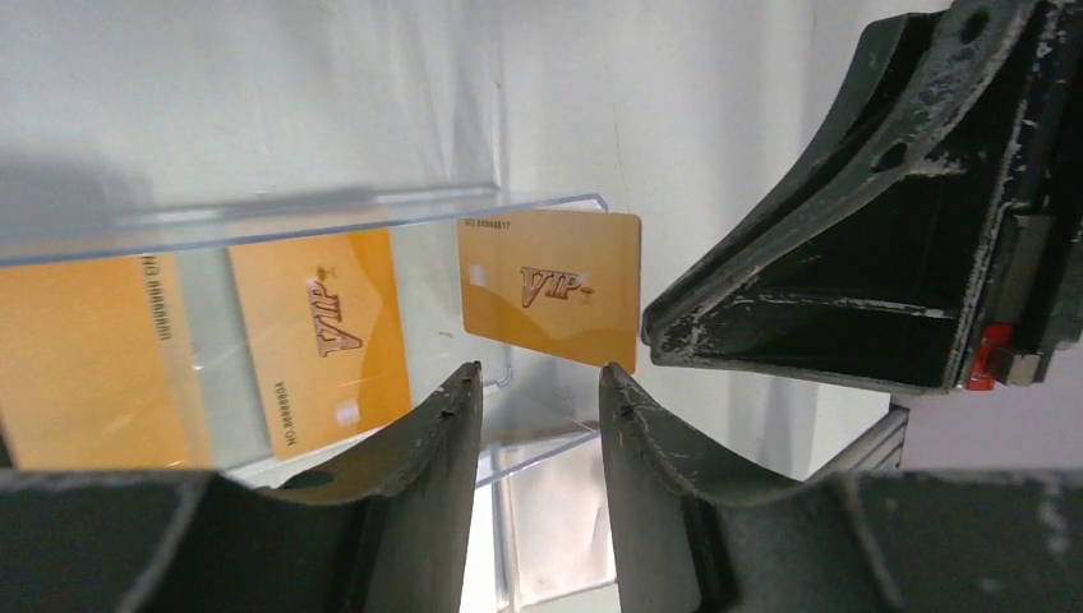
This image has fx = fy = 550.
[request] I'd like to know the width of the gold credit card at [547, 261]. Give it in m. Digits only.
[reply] 0.049
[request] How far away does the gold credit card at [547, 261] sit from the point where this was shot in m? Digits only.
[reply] 0.185
